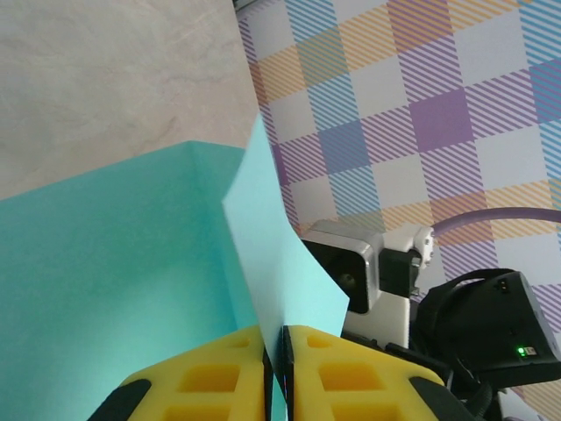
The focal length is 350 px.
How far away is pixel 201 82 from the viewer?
509 mm

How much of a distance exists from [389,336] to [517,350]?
8.2 centimetres

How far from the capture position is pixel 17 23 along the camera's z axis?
0.972ft

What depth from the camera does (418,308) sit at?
0.253 metres

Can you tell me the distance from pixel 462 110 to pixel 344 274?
527 millimetres

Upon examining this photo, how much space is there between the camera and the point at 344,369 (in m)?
0.069

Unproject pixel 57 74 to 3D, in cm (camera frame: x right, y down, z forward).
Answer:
(-20.4, -12.9, 31.9)

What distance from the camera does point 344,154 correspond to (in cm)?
67.9

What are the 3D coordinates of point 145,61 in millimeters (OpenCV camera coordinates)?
(-160, -183, 418)

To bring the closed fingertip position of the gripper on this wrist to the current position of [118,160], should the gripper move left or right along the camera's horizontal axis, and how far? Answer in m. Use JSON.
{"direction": "left", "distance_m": 0.167}

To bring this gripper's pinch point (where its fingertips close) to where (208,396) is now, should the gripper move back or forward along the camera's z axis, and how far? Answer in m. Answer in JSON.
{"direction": "back", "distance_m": 0.036}

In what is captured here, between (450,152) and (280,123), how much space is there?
1.086 ft

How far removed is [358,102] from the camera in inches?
25.46

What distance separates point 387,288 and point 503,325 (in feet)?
0.283

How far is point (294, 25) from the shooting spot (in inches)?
26.25

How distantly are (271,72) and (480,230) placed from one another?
1.640 feet

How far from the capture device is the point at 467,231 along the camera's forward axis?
0.606m

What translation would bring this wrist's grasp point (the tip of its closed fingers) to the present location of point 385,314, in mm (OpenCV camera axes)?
(61, 23, 101)

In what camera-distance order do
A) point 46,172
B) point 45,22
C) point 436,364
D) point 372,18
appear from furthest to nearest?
point 372,18 > point 45,22 > point 46,172 > point 436,364

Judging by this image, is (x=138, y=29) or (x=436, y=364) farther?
(x=138, y=29)

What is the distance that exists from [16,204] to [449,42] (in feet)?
2.085

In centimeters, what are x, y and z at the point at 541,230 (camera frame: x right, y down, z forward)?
(43.3, 3.0, 55.5)

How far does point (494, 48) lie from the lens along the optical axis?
538 millimetres

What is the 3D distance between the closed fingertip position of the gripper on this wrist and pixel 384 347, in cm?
13.0

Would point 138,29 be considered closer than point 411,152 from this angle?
Yes

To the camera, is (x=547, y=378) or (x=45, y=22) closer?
(x=547, y=378)

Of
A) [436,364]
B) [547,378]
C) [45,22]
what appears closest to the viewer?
[436,364]
